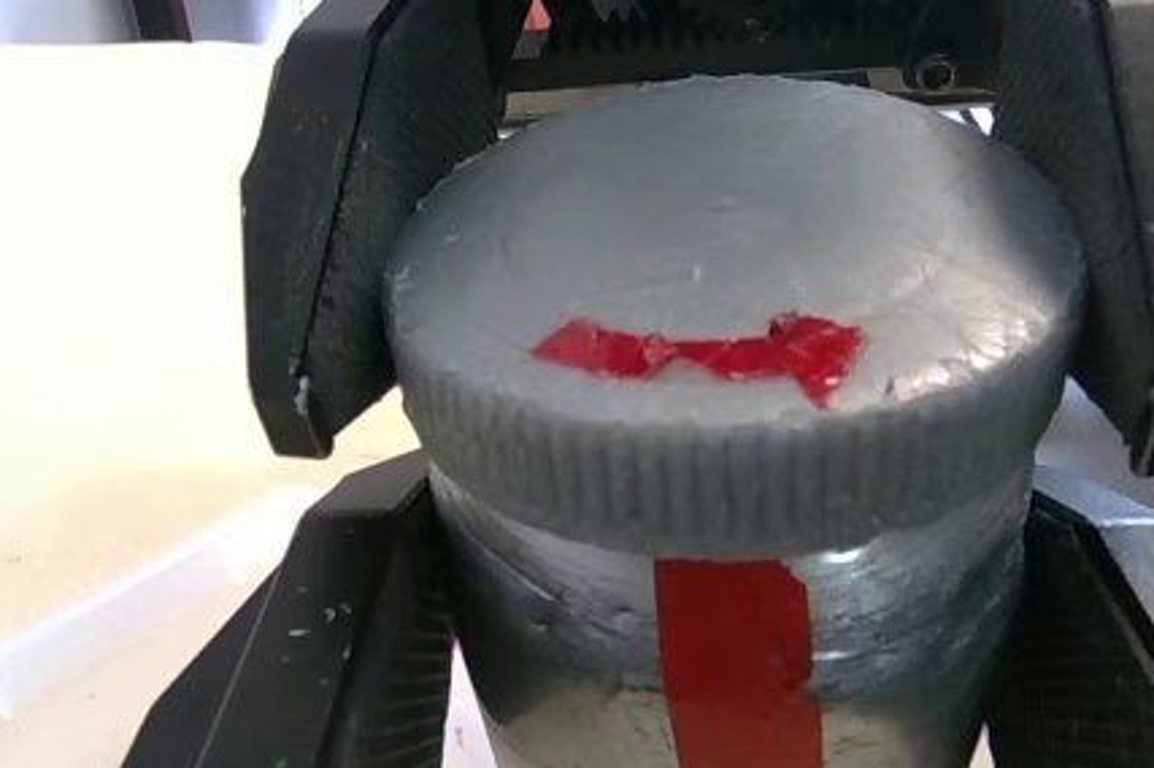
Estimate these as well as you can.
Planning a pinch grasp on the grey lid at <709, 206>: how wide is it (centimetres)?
4.2
